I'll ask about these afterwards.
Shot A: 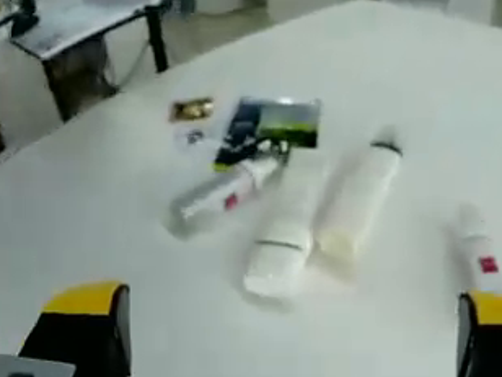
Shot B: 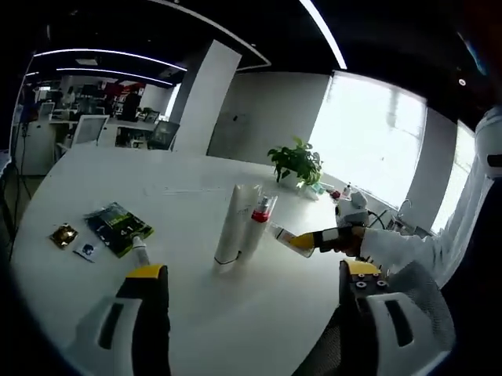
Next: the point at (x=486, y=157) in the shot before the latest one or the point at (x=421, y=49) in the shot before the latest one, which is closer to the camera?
I'd say the point at (x=486, y=157) in the shot before the latest one.
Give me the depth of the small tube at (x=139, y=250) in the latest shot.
About 21.6 cm.
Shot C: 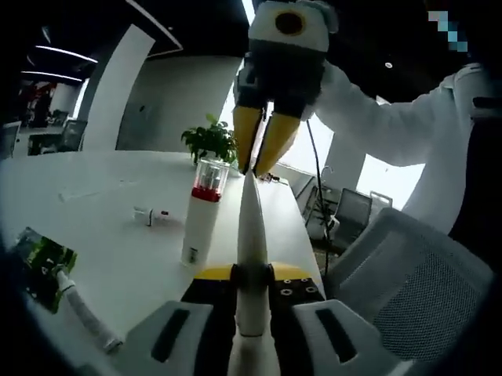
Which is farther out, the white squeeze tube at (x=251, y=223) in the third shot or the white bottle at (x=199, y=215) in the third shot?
Farther: the white bottle
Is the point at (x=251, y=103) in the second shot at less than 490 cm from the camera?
Yes
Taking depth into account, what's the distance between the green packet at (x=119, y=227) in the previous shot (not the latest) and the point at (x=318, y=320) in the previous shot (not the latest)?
Close to 44.2 cm.
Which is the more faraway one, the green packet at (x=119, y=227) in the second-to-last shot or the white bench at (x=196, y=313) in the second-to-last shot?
The green packet sits farther back.
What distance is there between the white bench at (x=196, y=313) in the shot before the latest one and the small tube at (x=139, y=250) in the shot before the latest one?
Roughly 13.9 cm in a straight line.
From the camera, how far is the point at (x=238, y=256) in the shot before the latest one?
Roughly 30.3 cm from the viewpoint.
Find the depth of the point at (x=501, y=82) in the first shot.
It's about 47.4 cm away.
